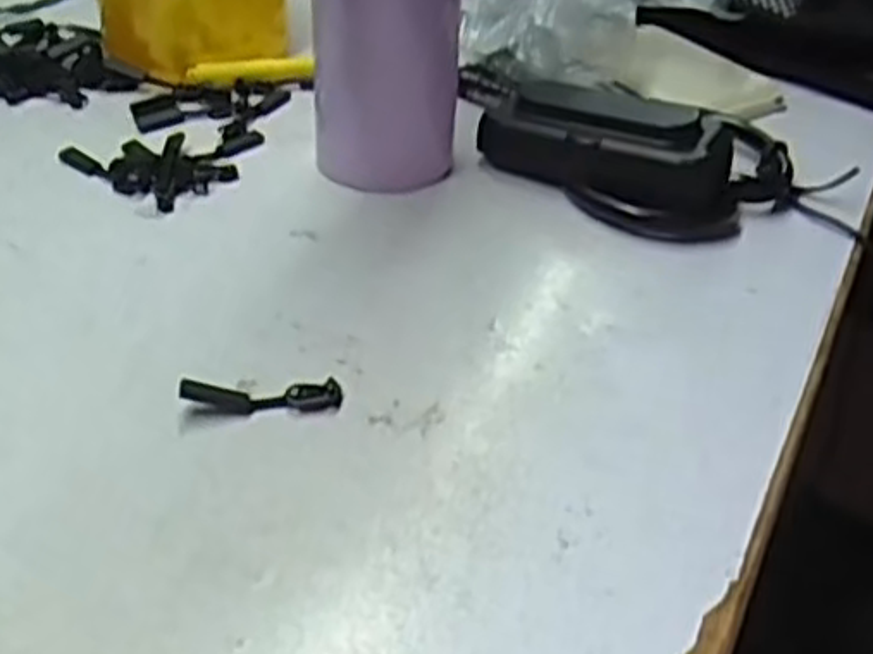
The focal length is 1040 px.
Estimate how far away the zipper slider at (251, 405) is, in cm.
35.1
